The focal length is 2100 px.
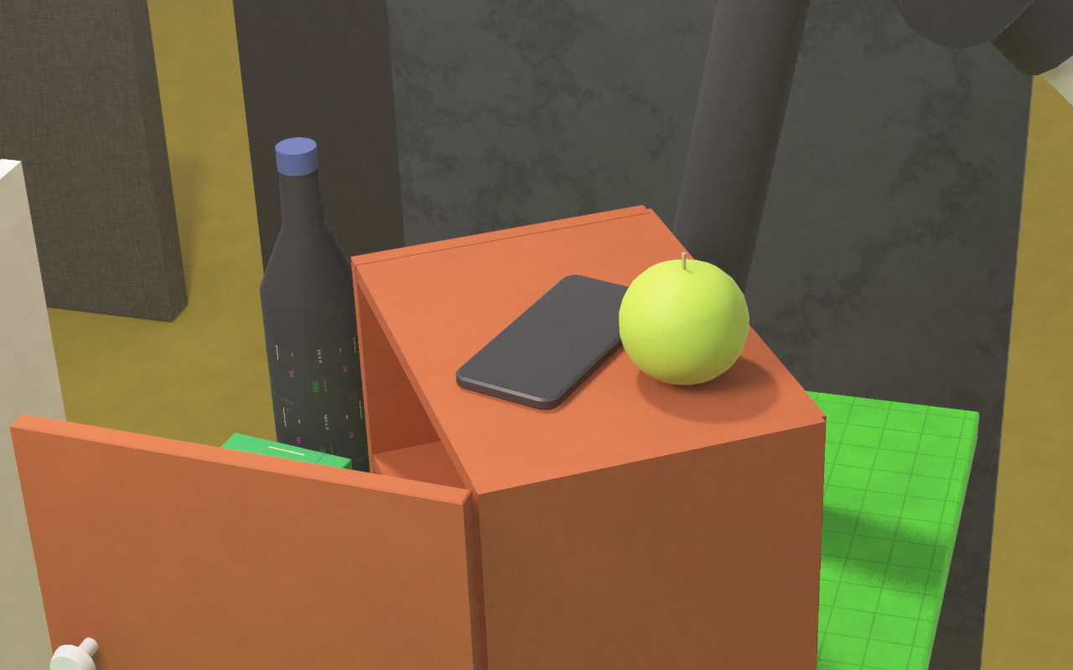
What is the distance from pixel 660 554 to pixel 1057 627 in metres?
1.636

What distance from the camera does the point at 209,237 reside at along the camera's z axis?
3728mm

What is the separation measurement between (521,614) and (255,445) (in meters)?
0.485

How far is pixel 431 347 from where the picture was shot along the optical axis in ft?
4.150

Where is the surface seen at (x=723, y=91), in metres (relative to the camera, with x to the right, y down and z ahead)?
(0.128, -0.166, 1.432)

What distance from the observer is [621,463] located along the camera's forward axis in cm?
114.8

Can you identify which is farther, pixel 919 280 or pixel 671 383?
pixel 919 280

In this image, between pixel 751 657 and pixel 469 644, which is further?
pixel 751 657

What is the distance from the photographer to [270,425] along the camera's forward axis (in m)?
3.178

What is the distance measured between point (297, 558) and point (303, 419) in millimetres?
433

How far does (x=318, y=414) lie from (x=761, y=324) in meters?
0.516

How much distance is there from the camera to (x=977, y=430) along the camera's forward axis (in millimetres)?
1745

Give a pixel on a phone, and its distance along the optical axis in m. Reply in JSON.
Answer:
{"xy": [550, 345], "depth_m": 1.246}

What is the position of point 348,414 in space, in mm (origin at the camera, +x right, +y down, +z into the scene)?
(-144, 61, 1613)

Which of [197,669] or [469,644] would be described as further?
[197,669]

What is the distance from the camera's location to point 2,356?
6.328ft

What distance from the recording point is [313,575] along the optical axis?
1.183 metres

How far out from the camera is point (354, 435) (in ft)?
5.331
